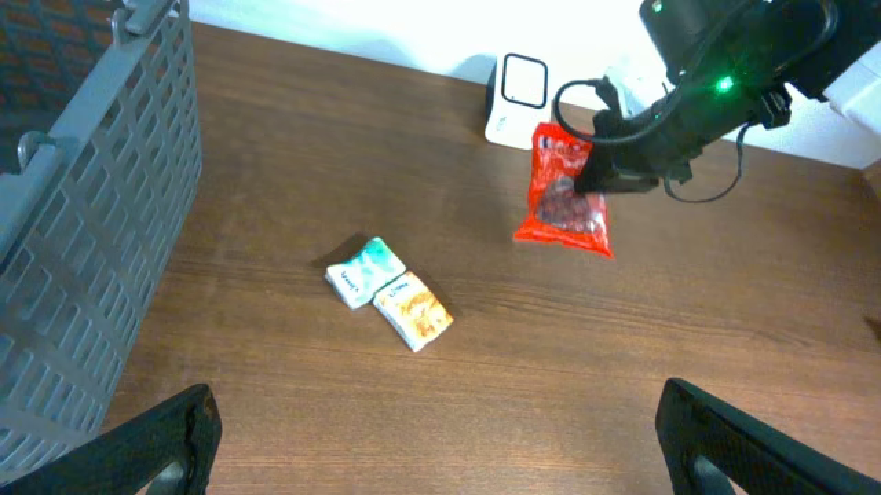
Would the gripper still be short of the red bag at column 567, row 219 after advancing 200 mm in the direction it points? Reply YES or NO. YES
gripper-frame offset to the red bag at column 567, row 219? It's 12.9 cm right, 10.3 cm down and 35.5 cm forward in the gripper's frame.
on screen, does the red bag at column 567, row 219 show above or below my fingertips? The red bag at column 567, row 219 appears above the fingertips in the frame.
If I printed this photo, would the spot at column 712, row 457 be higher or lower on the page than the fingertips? In the photo, the spot at column 712, row 457 appears lower than the fingertips.
